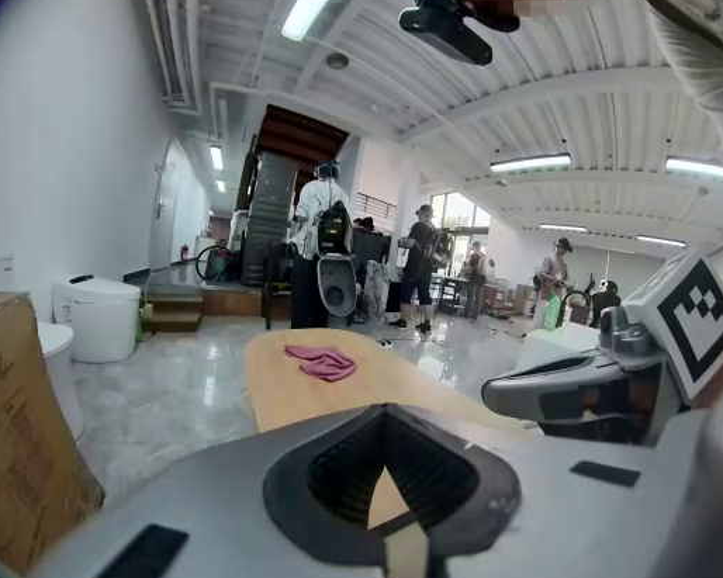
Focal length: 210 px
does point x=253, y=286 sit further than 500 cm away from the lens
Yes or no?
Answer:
No.
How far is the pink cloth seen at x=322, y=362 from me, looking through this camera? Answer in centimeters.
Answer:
Roughly 57.0 cm.
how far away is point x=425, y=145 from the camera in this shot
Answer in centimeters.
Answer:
Roughly 294.9 cm.
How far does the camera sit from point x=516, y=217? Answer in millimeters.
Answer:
Roughly 4237 mm.
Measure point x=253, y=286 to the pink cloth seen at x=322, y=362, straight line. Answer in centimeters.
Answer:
Roughly 224.0 cm.
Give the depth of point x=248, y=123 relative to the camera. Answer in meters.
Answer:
Roughly 2.505 m.
